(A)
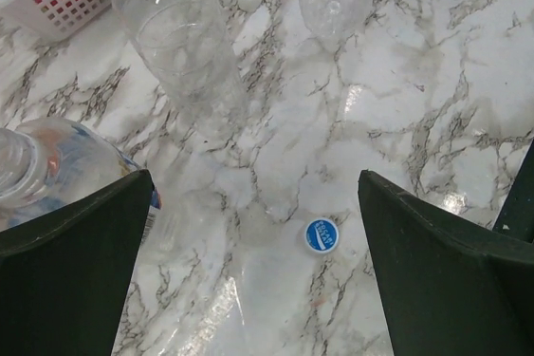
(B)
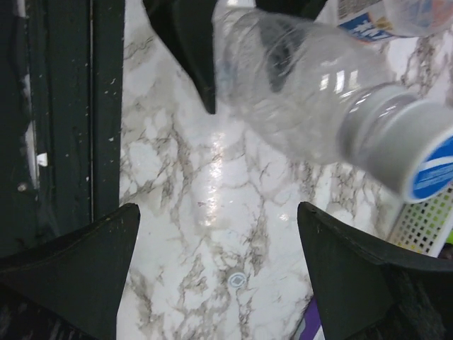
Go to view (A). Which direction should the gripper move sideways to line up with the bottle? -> left
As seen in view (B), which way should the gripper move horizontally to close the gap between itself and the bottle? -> right
